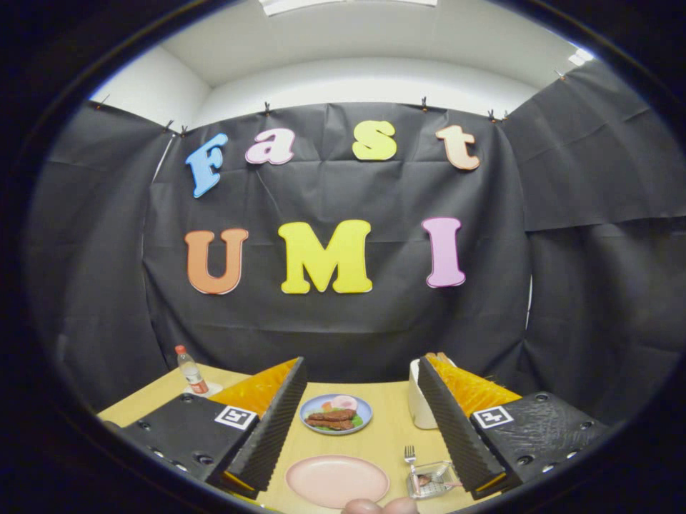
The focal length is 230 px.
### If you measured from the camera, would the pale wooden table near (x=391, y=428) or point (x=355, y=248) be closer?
The pale wooden table near (x=391, y=428) is the nearer one.

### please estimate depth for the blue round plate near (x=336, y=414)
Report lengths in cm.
Close to 47.9 centimeters.

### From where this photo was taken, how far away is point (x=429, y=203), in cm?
86.4 centimeters from the camera.

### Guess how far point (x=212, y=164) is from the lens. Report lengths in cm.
Approximately 87.5 centimeters.

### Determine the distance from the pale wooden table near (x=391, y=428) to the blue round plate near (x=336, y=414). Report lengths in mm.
Estimated: 156 millimeters.

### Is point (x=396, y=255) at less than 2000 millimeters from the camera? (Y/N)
Y

